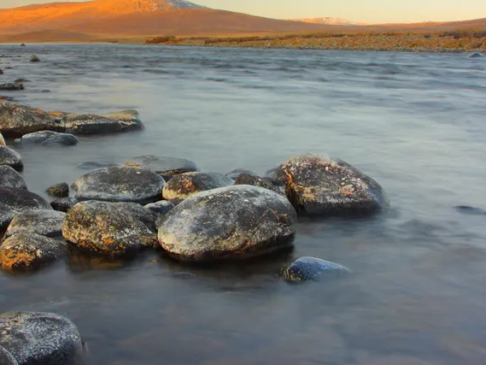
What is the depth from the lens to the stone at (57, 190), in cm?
605.5
